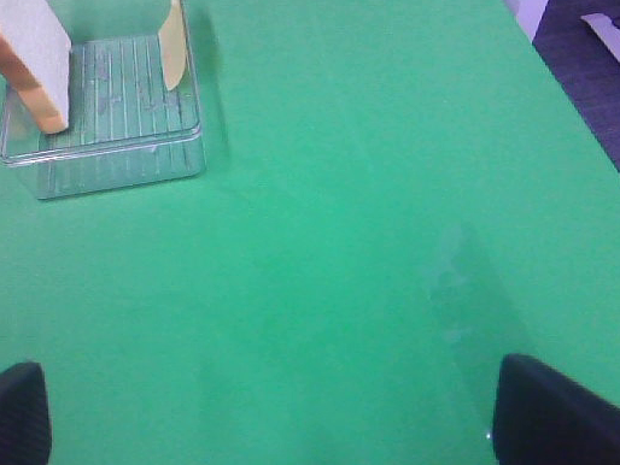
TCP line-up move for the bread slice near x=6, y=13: 0.163 m to the left and 0.072 m up.
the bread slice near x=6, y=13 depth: 0.395 m.
